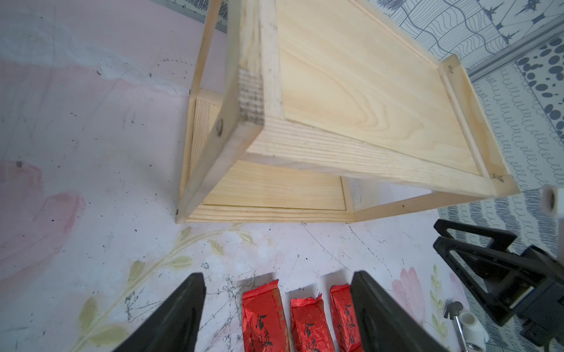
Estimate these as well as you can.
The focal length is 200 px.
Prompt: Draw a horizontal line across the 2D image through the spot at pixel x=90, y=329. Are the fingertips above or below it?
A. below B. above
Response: B

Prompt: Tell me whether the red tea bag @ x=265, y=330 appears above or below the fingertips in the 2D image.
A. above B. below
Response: B

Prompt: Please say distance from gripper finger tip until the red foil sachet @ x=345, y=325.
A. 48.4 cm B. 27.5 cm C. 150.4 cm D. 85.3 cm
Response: B

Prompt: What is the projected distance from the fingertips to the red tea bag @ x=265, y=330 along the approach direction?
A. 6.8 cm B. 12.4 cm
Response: A

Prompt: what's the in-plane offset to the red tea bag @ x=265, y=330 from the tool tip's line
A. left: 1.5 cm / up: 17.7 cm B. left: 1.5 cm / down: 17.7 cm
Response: B

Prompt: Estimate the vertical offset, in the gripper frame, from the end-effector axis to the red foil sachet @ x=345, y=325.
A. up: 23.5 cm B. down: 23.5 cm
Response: B

